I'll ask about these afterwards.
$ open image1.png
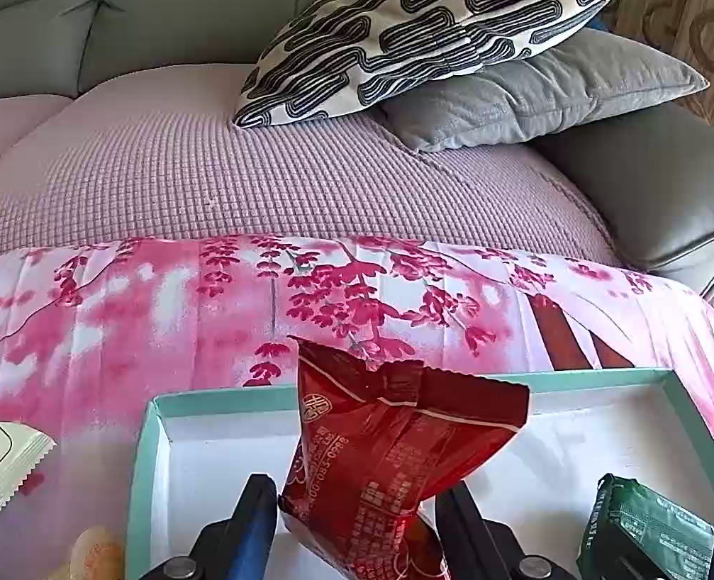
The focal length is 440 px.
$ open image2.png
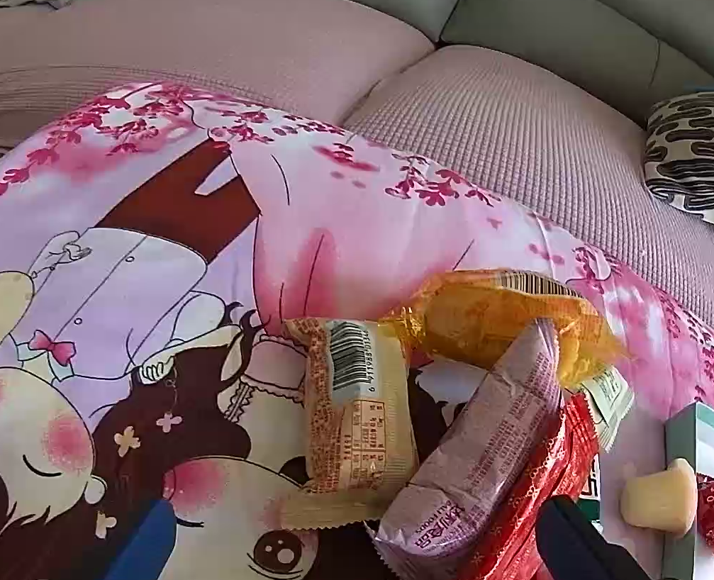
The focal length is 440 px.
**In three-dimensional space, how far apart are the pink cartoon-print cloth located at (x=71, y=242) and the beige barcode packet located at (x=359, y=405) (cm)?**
18.2 centimetres

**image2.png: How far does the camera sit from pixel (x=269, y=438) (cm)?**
17.7 centimetres

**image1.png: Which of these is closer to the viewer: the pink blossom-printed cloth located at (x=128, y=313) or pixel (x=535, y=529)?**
Pixel (x=535, y=529)

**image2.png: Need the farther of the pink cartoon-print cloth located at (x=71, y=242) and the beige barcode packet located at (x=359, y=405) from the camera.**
The pink cartoon-print cloth

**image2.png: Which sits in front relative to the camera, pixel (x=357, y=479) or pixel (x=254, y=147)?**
Pixel (x=357, y=479)

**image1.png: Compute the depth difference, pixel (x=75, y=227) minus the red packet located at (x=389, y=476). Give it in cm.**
19.1 centimetres

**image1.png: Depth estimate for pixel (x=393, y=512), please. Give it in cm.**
8.2 centimetres

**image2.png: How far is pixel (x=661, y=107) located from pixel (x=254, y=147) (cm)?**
63.0 centimetres

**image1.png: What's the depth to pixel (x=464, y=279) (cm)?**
27.5 centimetres

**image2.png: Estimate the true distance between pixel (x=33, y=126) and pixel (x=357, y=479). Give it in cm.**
61.5 centimetres

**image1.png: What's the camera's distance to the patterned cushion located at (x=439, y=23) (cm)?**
33.1 centimetres

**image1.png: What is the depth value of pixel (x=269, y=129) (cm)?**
38.9 centimetres

